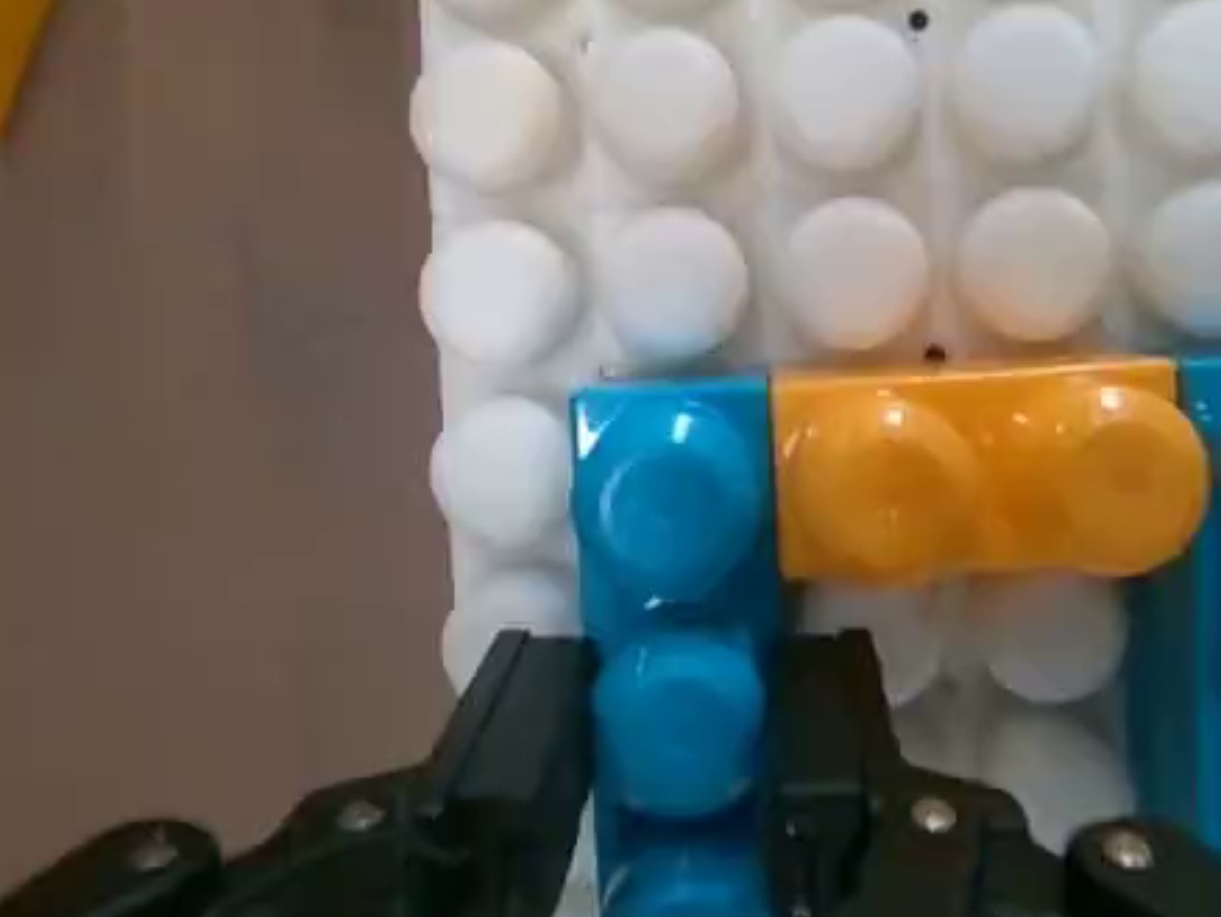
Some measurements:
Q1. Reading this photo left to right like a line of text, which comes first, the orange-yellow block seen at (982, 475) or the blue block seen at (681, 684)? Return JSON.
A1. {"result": "the blue block"}

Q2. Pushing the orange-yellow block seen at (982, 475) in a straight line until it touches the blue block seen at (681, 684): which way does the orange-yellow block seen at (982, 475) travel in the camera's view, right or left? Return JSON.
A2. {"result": "left"}

